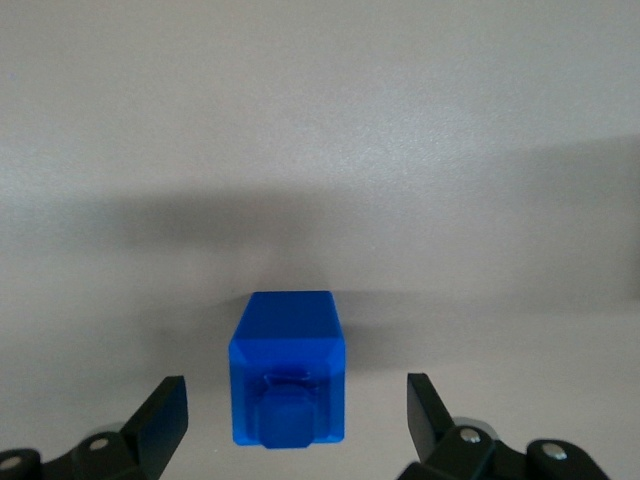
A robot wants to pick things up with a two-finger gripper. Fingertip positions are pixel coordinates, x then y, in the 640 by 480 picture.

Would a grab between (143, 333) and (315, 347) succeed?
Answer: No

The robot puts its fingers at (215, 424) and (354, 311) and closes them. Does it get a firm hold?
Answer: Yes

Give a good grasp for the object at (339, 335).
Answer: [[209, 377], [367, 372]]

